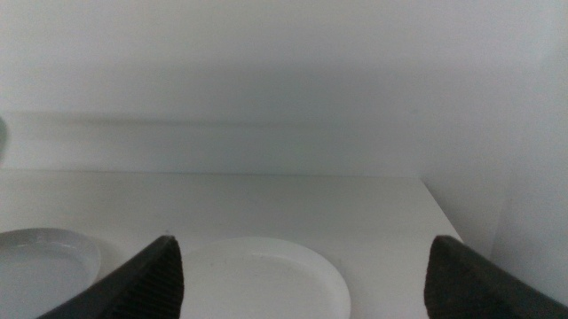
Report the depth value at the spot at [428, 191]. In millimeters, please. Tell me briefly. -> From the lens, the spot at [428, 191] is about 615 mm away.
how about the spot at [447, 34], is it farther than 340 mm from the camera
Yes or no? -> Yes
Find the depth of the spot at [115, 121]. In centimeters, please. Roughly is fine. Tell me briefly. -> The spot at [115, 121] sits 64 cm from the camera.
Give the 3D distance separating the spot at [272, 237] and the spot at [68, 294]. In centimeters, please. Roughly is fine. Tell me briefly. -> The distance of the spot at [272, 237] from the spot at [68, 294] is about 23 cm.
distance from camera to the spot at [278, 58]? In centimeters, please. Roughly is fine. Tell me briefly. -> The depth of the spot at [278, 58] is 59 cm.
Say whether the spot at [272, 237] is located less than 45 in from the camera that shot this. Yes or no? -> Yes
